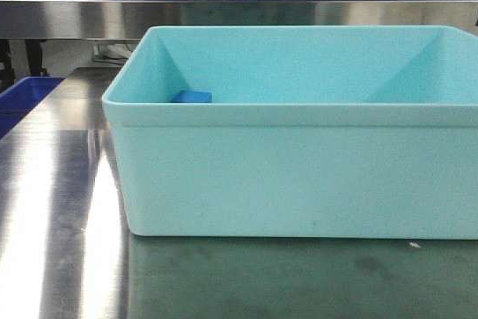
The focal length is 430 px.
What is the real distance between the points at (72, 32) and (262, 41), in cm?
33.3
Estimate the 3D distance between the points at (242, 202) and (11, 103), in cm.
121.0
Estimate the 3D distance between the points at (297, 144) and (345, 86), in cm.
24.9
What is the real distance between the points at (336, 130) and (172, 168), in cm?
10.2
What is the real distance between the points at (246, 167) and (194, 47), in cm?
23.8
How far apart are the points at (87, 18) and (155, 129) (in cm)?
45.8
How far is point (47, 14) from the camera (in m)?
0.653
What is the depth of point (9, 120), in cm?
114.4
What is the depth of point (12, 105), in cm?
131.7
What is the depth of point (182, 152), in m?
0.265
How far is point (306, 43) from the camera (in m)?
0.465
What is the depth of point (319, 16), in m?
0.640
